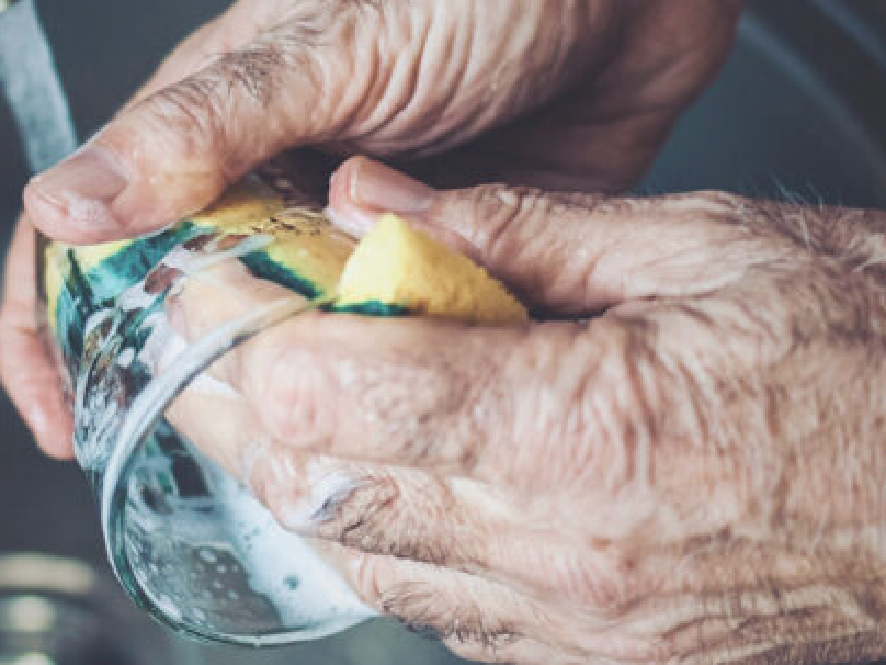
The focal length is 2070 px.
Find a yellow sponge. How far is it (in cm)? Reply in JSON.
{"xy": [294, 262], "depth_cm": 35.0}
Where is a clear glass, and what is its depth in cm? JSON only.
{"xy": [196, 420], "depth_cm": 37.2}
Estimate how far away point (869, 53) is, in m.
0.507
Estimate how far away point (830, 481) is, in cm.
35.8
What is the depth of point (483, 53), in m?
0.444
